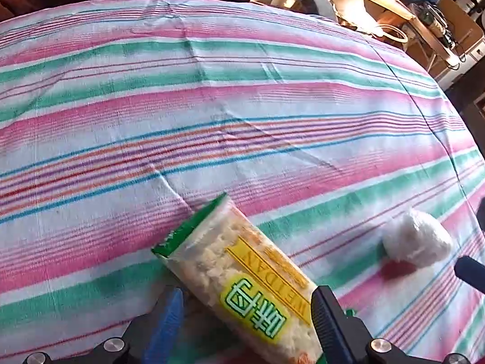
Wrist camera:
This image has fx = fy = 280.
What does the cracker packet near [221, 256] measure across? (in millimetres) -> 44 mm
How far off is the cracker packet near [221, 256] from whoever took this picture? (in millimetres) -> 128 mm
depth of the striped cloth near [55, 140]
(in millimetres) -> 140 mm
